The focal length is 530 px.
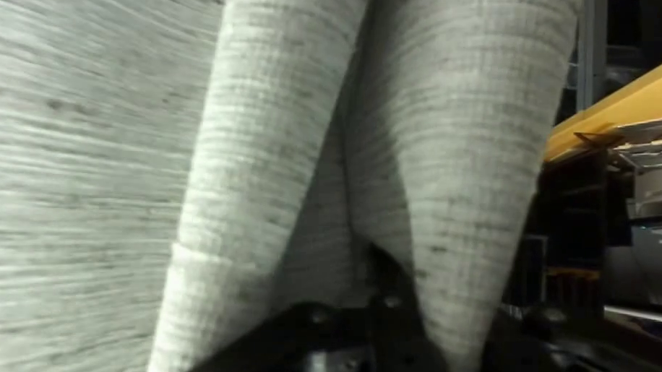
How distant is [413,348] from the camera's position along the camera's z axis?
0.333 ft

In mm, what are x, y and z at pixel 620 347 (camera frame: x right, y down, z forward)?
(59, 33, 111)

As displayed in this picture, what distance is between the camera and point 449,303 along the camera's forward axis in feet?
0.406

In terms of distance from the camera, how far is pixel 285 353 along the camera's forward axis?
4.12 inches

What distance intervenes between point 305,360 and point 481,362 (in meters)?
0.035

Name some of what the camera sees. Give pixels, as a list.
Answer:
- curtain (475, 165)

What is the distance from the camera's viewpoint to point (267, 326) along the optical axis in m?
0.114

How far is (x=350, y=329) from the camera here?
0.123 meters

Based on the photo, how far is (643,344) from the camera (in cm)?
11.3

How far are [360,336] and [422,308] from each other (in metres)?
0.016

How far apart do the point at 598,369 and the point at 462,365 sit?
0.091 ft

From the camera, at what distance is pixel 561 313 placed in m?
0.122

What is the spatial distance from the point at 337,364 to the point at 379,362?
24 mm

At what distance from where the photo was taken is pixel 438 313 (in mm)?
125

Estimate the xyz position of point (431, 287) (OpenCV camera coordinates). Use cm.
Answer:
(2.3, 2.4, 12.5)
